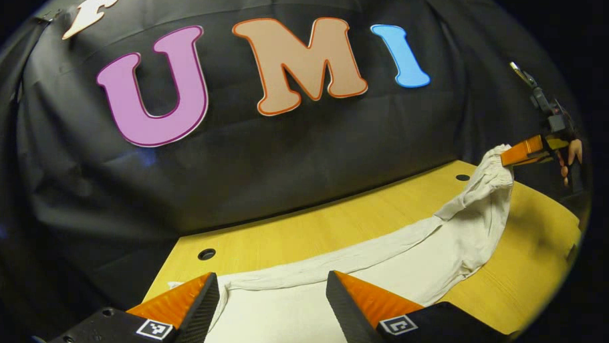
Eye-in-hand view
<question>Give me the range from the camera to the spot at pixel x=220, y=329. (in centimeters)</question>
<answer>24.5 centimeters.</answer>
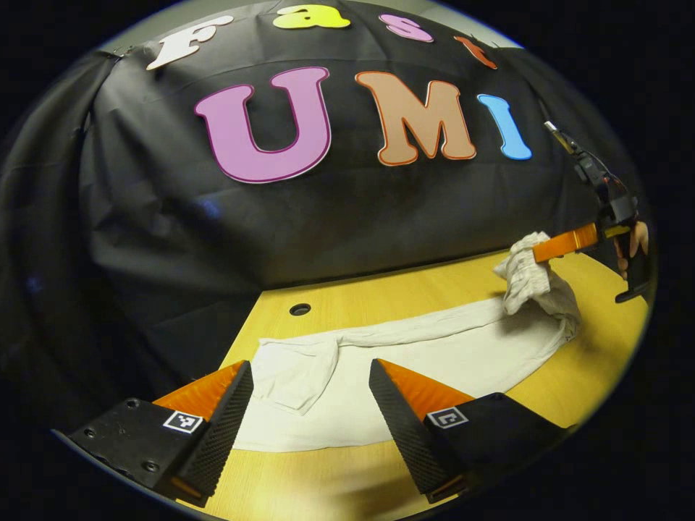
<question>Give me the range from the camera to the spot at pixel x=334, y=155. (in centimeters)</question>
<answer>46.4 centimeters.</answer>
